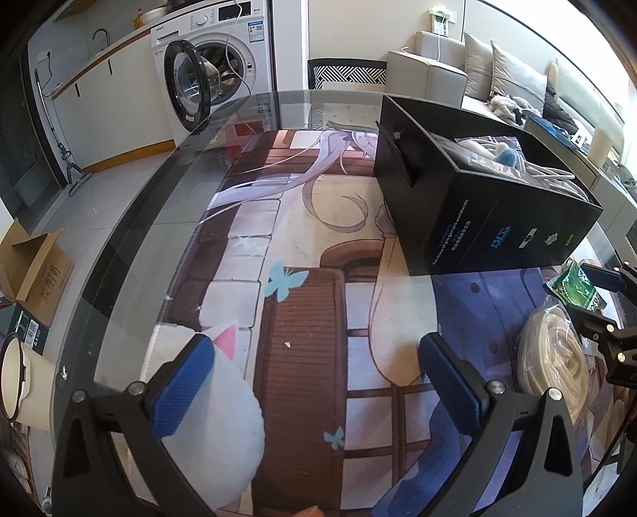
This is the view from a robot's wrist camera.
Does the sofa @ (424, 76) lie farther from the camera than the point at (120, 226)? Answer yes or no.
yes

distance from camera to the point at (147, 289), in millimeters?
It's 137 mm away.

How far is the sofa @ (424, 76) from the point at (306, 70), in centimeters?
About 67.0 cm.

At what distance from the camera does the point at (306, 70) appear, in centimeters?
Roughly 104.1 cm from the viewpoint.

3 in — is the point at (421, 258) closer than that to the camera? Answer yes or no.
no

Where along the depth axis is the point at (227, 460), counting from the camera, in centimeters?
I'd say 7.9 cm.

